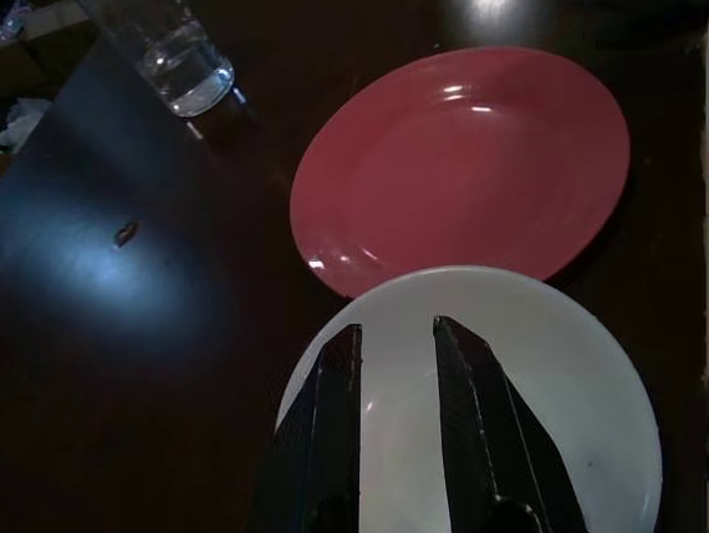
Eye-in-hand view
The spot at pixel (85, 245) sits 44.8 centimetres from the camera.
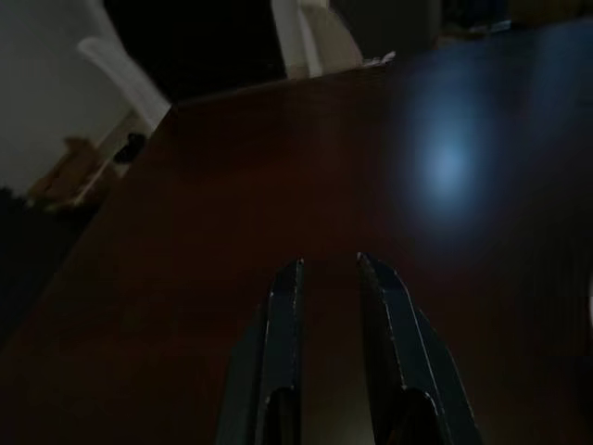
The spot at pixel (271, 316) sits 8.0 centimetres from the camera.
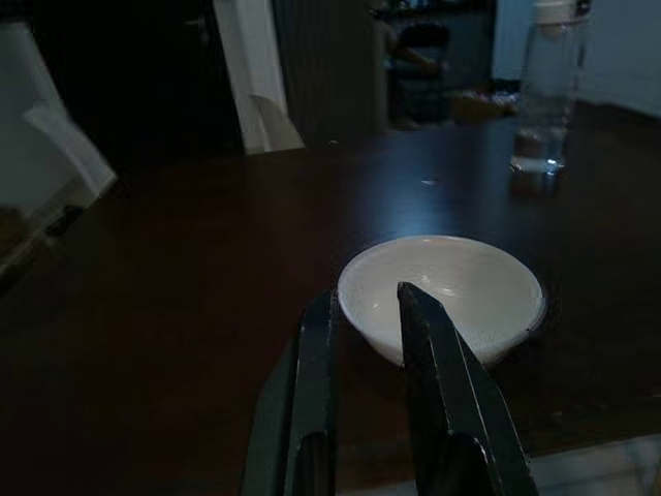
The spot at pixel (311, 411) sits 6.8 centimetres from the camera.
